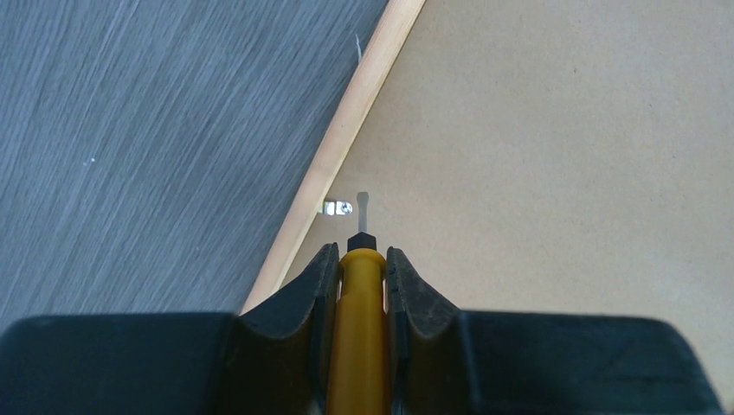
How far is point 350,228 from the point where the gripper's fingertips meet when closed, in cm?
7.6

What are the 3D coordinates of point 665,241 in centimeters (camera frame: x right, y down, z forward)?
(17.2, 1.8, 21.4)

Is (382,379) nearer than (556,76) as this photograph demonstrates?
Yes

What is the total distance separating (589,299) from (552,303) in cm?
2.2

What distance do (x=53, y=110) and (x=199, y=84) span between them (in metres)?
0.094

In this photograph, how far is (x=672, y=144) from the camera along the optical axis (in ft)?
0.642

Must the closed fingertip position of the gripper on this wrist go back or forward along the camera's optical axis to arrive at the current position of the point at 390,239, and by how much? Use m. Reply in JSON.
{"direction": "forward", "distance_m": 0.075}

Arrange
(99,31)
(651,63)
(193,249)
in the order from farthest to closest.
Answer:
1. (193,249)
2. (99,31)
3. (651,63)

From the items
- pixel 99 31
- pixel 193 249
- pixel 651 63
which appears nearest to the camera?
pixel 651 63

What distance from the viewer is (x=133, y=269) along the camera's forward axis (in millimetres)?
254

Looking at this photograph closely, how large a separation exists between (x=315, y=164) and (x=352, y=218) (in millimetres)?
38

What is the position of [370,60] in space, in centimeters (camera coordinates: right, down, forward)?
(0.2, -7.7, 19.1)

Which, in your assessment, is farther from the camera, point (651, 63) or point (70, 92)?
point (70, 92)

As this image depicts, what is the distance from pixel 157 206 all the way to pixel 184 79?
8.2cm

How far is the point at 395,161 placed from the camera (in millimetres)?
209

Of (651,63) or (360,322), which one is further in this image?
(651,63)

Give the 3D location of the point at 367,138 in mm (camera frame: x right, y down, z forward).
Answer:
(0, -39, 206)

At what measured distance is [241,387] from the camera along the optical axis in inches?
1.67

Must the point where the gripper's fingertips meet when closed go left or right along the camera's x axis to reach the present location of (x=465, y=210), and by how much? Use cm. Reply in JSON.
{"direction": "right", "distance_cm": 5.9}

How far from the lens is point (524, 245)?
0.220m

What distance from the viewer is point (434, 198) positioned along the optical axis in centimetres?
21.4

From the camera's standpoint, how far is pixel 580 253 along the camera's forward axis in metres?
0.219

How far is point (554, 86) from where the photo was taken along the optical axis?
19.0 cm

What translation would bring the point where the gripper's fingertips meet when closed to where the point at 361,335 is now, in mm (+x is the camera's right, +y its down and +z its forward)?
(1, 15, -51)

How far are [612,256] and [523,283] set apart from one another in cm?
5.3

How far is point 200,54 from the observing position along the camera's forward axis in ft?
0.670

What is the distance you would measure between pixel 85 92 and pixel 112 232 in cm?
8.8
